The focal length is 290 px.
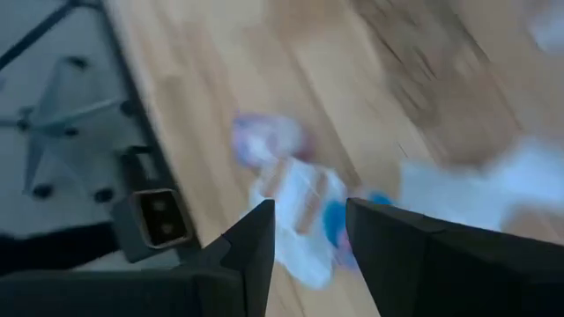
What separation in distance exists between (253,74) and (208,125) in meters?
0.057

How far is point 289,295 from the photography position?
8.41 inches

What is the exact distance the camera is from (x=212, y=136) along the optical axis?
0.239m

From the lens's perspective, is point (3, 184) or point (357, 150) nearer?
point (357, 150)

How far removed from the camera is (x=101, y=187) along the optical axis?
1.266 meters

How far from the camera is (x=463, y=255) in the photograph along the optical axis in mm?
47

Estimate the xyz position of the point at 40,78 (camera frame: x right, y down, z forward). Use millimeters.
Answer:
(-1235, -416, 1428)

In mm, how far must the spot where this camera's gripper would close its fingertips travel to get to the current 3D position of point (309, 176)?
78

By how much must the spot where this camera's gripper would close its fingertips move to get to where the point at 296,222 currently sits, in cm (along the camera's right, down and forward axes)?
(-0.2, 2.4, 8.5)

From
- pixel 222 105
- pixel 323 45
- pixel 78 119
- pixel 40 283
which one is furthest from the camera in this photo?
pixel 78 119

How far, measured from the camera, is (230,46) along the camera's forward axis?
0.237m

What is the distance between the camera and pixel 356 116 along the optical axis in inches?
8.00

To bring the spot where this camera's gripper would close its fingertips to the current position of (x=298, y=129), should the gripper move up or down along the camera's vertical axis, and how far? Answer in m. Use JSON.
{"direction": "up", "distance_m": 0.039}

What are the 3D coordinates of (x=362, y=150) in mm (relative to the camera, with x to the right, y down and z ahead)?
(56, -7, 201)

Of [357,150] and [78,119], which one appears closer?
[357,150]

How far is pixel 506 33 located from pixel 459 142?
7.3 cm

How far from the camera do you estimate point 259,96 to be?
227 mm

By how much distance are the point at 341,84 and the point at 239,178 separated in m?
0.107

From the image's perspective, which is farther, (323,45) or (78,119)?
(78,119)

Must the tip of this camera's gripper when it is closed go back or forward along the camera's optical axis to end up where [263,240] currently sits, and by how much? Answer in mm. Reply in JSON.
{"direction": "back", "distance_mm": 29}

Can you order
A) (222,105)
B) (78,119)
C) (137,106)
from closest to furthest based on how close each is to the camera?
(222,105) < (137,106) < (78,119)

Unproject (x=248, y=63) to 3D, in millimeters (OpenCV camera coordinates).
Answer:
(-29, -79, 231)

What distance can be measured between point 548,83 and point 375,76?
0.327ft

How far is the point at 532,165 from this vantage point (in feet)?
0.557

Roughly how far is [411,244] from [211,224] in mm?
197

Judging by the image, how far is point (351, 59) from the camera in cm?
20.6

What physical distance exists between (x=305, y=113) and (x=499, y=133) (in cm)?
12.6
